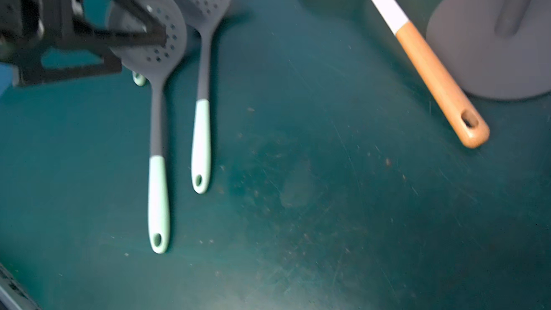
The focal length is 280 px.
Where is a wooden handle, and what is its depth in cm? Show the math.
Position in the image: (468, 124)
Endpoints: (401, 27), (481, 144)
Size in pixels = √((481 − 401)² + (144 − 27)²) = 142 px
Physical size ≈ 12.5 cm
Depth = focal length × physical size / size in pixels = 280 × 12.5 / 142 = 24.6 cm
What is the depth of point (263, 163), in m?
0.301
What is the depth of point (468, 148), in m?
0.248
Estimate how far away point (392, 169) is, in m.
0.261
